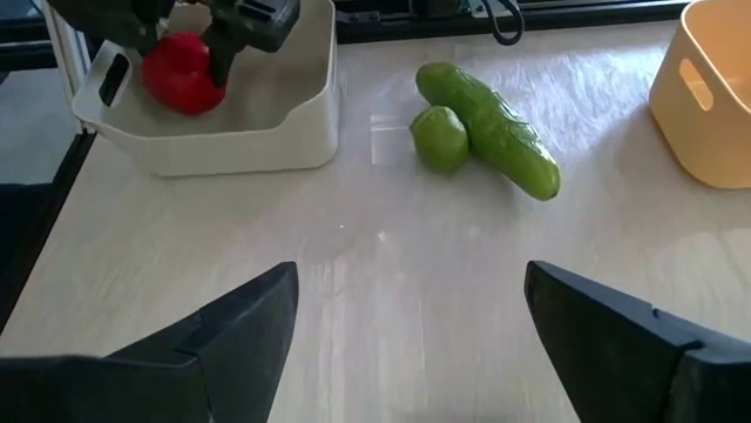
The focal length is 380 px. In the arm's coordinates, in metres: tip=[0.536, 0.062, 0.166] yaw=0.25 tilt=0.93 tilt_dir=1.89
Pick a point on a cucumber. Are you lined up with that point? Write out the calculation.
Cucumber: at (499, 134)
Going straight down, the gripper lands at: (418, 378)
Gap right in the image ≈ 0.071 m
Gap up in the image ≈ 0.169 m
Image right, in the arm's axes = (cos(yaw), sin(yaw)) = (cos(0.25), sin(0.25)) = (0.969, 0.247)
Image up, in the arm's axes = (-sin(yaw), cos(yaw)) = (-0.247, 0.969)
Move = gap right × image right + gap up × image up = 0.071 × (0.969, 0.247) + 0.169 × (-0.247, 0.969) = (0.027, 0.181) m
New position = tip + move = (0.536, 0.062) + (0.027, 0.181) = (0.563, 0.243) m
Length of the move = √(0.027² + 0.181²) = 0.183 m
Lined up (within 0.02 m)? 0.183 ≥ 0.02, so no
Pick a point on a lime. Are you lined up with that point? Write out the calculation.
Lime: at (440, 139)
Going straight down, the gripper lands at: (418, 378)
Gap right in the image ≈ 0.025 m
Gap up in the image ≈ 0.168 m
Image right, in the arm's axes = (cos(yaw), sin(yaw)) = (cos(0.25), sin(0.25)) = (0.969, 0.247)
Image up, in the arm's axes = (-sin(yaw), cos(yaw)) = (-0.247, 0.969)
Move = gap right × image right + gap up × image up = 0.025 × (0.969, 0.247) + 0.168 × (-0.247, 0.969) = (-0.017, 0.169) m
New position = tip + move = (0.536, 0.062) + (-0.017, 0.169) = (0.519, 0.231) m
Length of the move = √((-0.017)² + 0.169²) = 0.170 m
Lined up (within 0.02 m)? 0.170 ≥ 0.02, so no
